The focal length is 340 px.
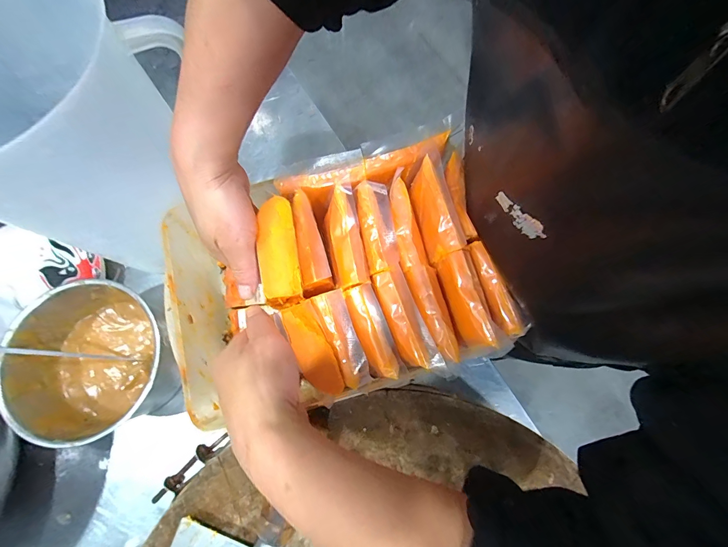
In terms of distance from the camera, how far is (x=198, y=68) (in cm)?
22.4

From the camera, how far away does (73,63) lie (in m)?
0.33

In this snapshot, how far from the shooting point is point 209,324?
0.37m

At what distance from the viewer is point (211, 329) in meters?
0.37

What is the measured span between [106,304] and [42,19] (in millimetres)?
272

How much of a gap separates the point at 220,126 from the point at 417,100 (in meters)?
1.50

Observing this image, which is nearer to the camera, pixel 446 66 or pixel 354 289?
pixel 354 289

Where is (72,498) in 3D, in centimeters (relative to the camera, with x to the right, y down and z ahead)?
(-34.5, 26.5, 40.5)

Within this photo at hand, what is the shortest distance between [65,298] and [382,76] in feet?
4.51

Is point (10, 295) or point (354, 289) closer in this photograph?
point (354, 289)

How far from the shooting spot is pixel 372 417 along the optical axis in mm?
303

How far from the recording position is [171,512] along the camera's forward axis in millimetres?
282

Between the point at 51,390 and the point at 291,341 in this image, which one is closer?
the point at 291,341

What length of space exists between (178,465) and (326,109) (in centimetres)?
129.5

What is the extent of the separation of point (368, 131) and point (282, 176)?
4.300 ft

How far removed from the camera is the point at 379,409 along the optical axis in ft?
1.00

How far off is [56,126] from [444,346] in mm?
306

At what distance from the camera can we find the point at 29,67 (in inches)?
12.45

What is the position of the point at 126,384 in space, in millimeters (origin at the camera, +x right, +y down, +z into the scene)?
(-270, 127, 390)

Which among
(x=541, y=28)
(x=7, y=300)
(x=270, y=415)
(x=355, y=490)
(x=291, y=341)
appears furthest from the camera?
(x=7, y=300)

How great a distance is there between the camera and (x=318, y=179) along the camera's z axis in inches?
12.98

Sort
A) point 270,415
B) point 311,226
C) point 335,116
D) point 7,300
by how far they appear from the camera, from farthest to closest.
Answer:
point 335,116, point 7,300, point 311,226, point 270,415

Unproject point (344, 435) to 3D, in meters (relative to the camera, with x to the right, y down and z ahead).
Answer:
(-0.017, 0.141, 0.298)
